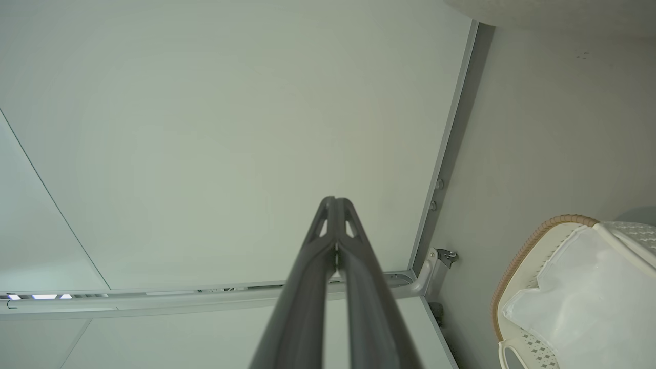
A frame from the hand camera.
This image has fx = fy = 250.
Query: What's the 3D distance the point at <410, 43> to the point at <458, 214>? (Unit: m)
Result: 0.527 metres
